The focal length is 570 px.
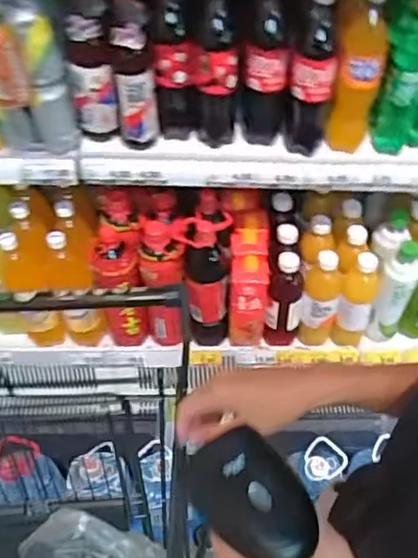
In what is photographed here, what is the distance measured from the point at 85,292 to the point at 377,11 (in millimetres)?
608

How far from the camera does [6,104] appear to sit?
100.5cm

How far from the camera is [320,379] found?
539 mm

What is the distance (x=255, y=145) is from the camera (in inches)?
44.84

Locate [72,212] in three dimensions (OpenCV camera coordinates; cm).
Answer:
(-26.3, -10.8, 122.0)

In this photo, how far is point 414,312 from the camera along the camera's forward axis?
4.095 ft

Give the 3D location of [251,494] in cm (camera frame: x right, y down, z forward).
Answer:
(2.5, 12.9, 31.9)

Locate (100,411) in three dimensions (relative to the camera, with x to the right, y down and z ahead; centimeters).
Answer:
(-25.4, 32.1, 133.5)

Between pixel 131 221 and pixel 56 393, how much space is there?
1.396 ft

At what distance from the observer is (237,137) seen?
45.03 inches

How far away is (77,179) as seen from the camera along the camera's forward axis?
112.2 cm

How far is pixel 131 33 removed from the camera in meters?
0.993

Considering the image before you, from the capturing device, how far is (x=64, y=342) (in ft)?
4.355

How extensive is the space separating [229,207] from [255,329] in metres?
0.265

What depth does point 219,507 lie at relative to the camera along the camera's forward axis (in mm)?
315

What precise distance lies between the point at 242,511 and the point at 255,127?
912 mm
